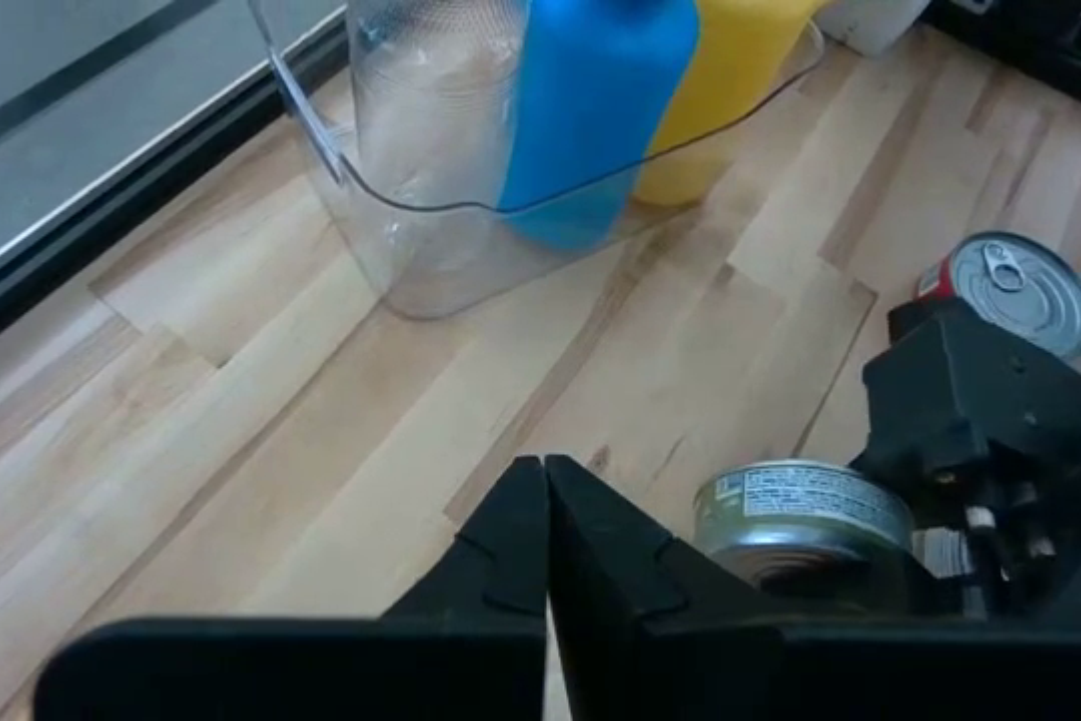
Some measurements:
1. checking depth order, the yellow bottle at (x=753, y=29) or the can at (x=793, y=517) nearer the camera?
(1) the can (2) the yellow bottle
(1) the can
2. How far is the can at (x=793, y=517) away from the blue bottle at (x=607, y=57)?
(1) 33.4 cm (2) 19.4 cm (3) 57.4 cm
(2) 19.4 cm
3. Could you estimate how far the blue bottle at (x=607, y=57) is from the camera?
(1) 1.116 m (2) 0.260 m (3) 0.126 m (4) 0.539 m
(2) 0.260 m
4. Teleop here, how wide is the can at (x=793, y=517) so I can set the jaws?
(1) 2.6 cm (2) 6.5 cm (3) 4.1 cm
(3) 4.1 cm
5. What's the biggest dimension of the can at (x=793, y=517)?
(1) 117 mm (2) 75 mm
(2) 75 mm
